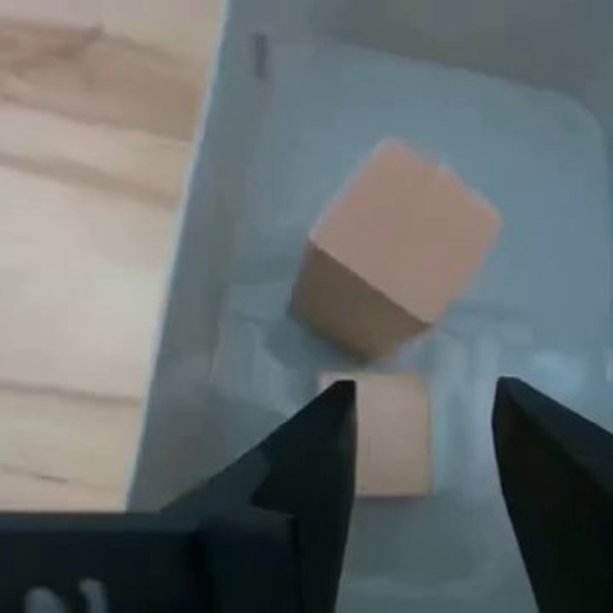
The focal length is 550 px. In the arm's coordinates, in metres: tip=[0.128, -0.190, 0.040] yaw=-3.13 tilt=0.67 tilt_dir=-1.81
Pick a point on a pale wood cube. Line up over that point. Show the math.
Pale wood cube: pixel (394, 247)
Where the gripper would land: (399, 414)
Error right in the image ≈ -0.008 m
Error up in the image ≈ 0.032 m
Image right, in the arm's axes = (cos(yaw), sin(yaw)) = (cos(-3.13), sin(-3.13)) = (-1.000, -0.012)
Image up, in the arm's axes = (-sin(yaw), cos(yaw)) = (0.012, -1.000)
Move = error right × image right + error up × image up = -0.008 × (-1.000, -0.012) + 0.032 × (0.012, -1.000) = (0.008, -0.032) m
New position = tip + move = (0.128, -0.190) + (0.008, -0.032) = (0.136, -0.222) m
Length of the move = √(0.008² + (-0.032)²) = 0.033 m
Lined up already (within 0.02 m)? 0.033 ≥ 0.02, so no
